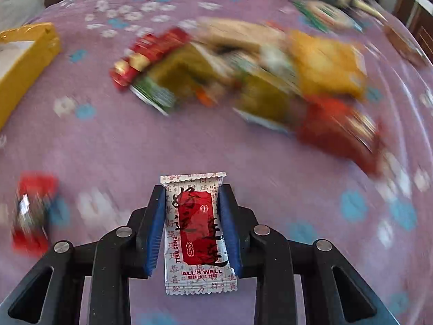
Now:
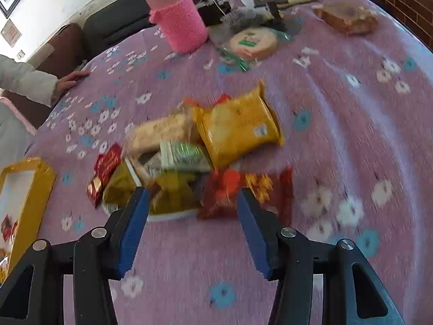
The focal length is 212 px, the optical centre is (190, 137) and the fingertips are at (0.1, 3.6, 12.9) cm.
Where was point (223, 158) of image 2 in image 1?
[316, 89]
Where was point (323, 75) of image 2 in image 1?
[388, 73]
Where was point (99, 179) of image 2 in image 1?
[145, 57]
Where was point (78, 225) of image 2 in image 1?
[84, 110]
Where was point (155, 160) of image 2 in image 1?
[239, 57]
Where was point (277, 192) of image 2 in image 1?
[373, 139]
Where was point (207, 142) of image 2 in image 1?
[306, 65]
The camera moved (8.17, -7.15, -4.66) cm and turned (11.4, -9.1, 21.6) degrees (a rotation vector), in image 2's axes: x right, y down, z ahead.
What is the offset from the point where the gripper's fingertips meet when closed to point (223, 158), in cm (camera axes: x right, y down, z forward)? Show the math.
Same point in image 1: (316, 89)
Lens distortion: too large to triangulate
Estimated depth ≈ 18.9 cm
Right of the camera = (x - centre x) × depth / focal length = (223 - 190) × 18.9 / 212 = 2.9 cm
Down from the camera = (y - centre y) × depth / focal length = (158 - 137) × 18.9 / 212 = 1.9 cm
Offset = (right, down, depth) - fingertips = (2.9, 1.9, 18.9) - (0.1, 3.6, 12.9) = (2.8, -1.7, 6.0) cm
Is that point where the fingertips would close? no
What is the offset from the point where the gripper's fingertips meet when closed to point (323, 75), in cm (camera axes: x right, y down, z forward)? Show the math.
Same point in image 1: (388, 73)
Lens distortion: too large to triangulate
Estimated depth ≈ 20.2 cm
Right of the camera ≈ 15.2 cm
Down from the camera ≈ -7.1 cm
Offset = (right, down, depth) - fingertips = (15.2, -7.1, 20.2) - (0.1, 3.6, 12.9) = (15.1, -10.7, 7.3) cm
Is that point where the fingertips would close? no
